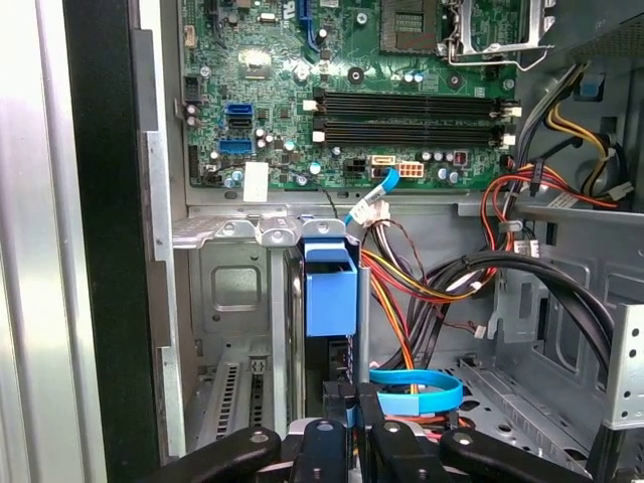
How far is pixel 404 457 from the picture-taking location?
9.3 cm

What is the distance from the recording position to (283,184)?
28.9 centimetres

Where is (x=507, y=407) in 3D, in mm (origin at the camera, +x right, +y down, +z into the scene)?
(125, 108, 266)

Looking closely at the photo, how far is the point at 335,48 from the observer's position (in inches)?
11.01

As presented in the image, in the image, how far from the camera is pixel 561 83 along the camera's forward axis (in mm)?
293

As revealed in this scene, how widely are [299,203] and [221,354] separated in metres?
0.13

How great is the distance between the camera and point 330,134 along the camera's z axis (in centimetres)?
28.2

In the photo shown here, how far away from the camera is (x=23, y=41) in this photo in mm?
118

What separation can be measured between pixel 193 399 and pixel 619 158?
1.250ft

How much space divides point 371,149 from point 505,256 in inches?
4.67

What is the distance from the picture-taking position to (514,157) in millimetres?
311

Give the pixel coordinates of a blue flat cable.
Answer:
(439,401)

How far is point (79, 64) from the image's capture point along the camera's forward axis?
0.399 feet

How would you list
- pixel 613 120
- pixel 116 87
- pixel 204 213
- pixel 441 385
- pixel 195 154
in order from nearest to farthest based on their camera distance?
pixel 116 87 → pixel 441 385 → pixel 195 154 → pixel 204 213 → pixel 613 120

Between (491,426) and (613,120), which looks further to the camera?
(613,120)

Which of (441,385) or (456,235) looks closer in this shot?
(441,385)

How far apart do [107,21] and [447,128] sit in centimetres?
23.5

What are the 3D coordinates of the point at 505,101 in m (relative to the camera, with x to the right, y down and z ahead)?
(0.134, -0.106, 0.288)
